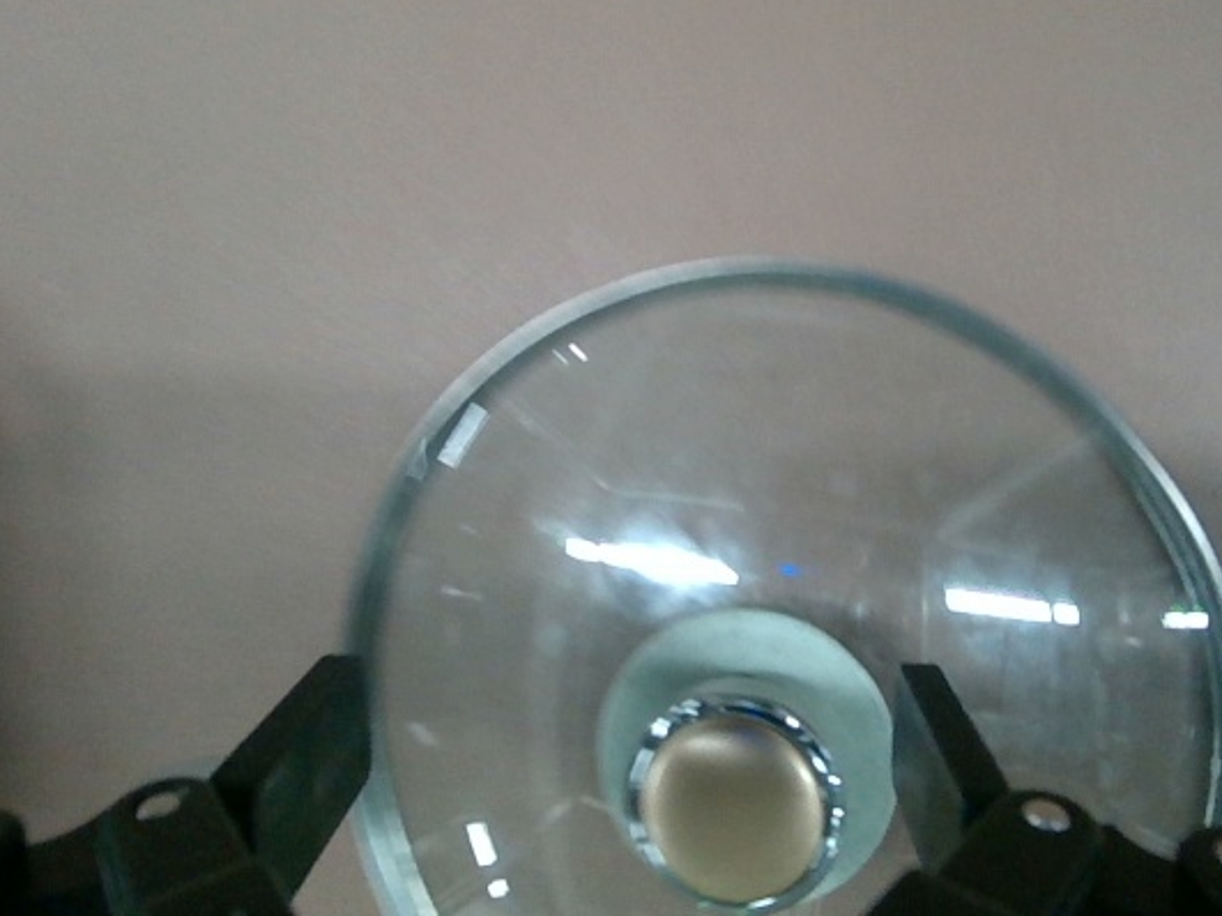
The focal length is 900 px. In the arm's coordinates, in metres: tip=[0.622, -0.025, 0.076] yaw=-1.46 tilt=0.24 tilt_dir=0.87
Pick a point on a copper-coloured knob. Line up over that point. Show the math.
Copper-coloured knob: pixel (737, 804)
Where the gripper would land: (674, 657)
Error right in the image ≈ 0.016 m
Error up in the image ≈ -0.024 m
Image right, in the arm's axes = (cos(yaw), sin(yaw)) = (cos(-1.46), sin(-1.46)) = (0.111, -0.994)
Image up, in the arm's axes = (-sin(yaw), cos(yaw)) = (0.994, 0.111)
Move = error right · image right + error up · image up = 0.016 · (0.111, -0.994) + (-0.024) · (0.994, 0.111) = (-0.022, -0.019) m
New position = tip + move = (0.622, -0.025) + (-0.022, -0.019) = (0.600, -0.044) m
Length of the move = √((-0.022)² + (-0.019)²) = 0.029 m
Already lined up (within 0.02 m)? 0.029 ≥ 0.02, so no
